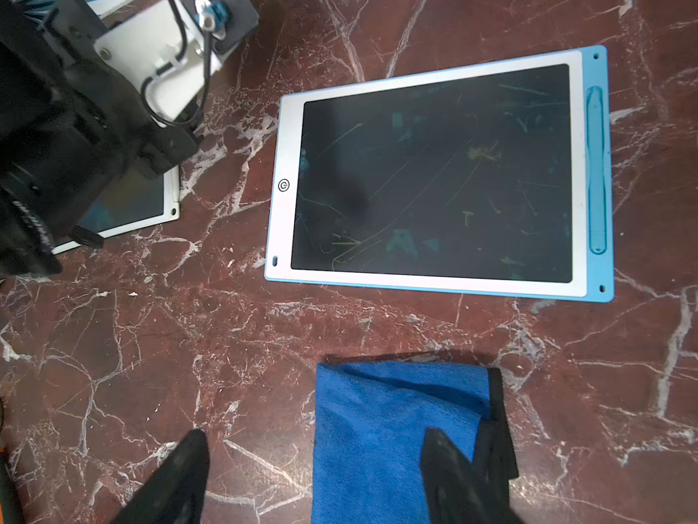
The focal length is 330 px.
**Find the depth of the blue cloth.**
It's about 26.4 cm away.

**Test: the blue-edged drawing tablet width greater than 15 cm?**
yes

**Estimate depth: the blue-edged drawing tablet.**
About 28.8 cm from the camera.

